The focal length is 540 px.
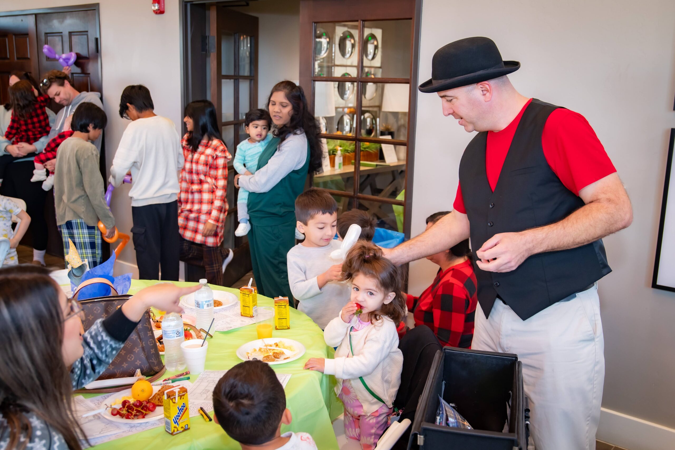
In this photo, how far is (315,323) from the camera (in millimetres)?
2363

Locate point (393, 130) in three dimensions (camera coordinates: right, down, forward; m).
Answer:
(0.34, -0.58, 3.32)

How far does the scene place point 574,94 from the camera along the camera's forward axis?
259 cm

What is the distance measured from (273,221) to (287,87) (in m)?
0.79

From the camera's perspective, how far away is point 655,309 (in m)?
2.51

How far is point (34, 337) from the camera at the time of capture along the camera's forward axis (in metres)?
1.06

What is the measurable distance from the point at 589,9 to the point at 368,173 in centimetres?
156

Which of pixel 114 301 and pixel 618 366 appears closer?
pixel 114 301

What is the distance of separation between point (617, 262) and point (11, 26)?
19.1 feet

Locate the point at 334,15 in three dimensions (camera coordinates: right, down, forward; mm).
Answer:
(-19, -1322, 3381)

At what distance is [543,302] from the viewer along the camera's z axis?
1.60 meters

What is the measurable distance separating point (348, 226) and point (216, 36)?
2.27m

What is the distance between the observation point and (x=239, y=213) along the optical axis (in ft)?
11.4

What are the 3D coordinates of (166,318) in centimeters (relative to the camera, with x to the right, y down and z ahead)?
(-55, 30, 173)

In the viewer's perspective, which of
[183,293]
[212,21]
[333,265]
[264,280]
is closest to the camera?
[183,293]

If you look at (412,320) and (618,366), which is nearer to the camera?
(618,366)

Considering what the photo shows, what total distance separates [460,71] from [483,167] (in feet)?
1.08

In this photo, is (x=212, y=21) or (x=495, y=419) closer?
(x=495, y=419)

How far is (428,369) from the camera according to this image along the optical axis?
1.80m

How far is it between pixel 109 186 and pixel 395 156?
2.37 m

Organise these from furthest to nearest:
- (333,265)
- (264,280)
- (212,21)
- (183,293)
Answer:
(212,21) → (264,280) → (333,265) → (183,293)

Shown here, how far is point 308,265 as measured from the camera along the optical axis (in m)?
2.44

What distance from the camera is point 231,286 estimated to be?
4895 mm
